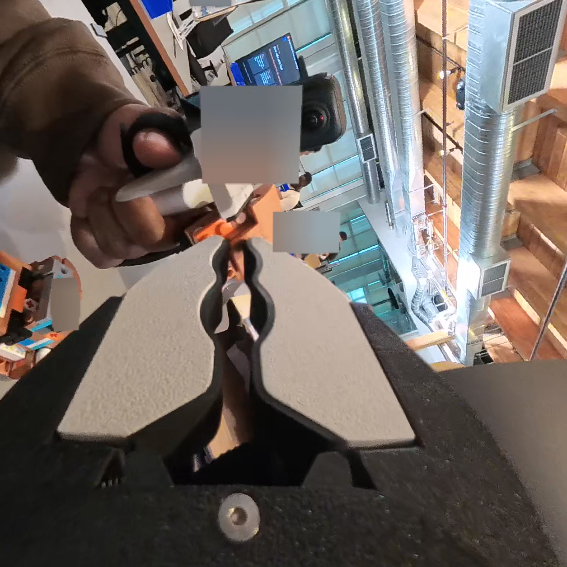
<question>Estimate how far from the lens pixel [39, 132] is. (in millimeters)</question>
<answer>about 216 millimeters</answer>
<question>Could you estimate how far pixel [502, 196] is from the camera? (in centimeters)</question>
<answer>about 369.1 centimeters</answer>
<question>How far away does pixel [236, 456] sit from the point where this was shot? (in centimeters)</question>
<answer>about 37.1 centimeters</answer>
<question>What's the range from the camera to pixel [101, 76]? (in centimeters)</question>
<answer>about 22.7 centimeters</answer>
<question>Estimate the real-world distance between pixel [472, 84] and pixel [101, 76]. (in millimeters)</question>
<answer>about 3435 millimeters</answer>
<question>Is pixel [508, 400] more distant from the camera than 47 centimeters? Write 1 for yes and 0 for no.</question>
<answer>1</answer>
